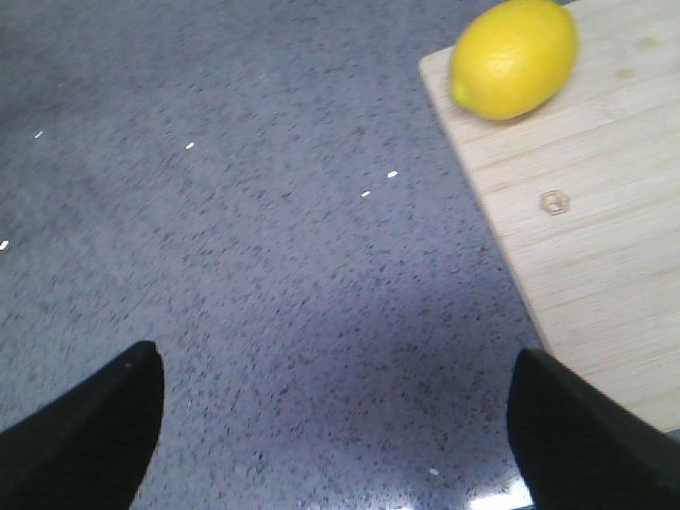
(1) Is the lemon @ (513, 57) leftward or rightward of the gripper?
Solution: right
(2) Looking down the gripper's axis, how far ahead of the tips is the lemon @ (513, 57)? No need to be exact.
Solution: 0.22 meters
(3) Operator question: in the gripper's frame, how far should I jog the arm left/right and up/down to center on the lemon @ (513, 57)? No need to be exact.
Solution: right: 0.10 meters / up: 0.06 meters
